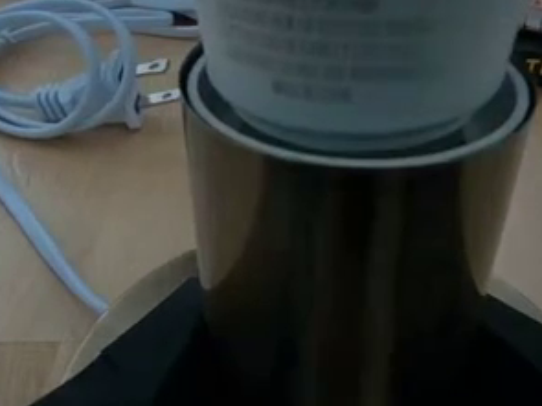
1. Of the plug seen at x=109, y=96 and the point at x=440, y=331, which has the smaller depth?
point at x=440, y=331
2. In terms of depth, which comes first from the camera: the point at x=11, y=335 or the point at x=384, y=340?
point at x=384, y=340
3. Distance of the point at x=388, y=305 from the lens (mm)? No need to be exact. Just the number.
65
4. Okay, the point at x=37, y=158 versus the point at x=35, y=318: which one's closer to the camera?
point at x=35, y=318
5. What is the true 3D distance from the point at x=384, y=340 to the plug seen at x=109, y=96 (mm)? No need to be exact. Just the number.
172
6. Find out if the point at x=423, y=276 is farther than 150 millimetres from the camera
Nope.
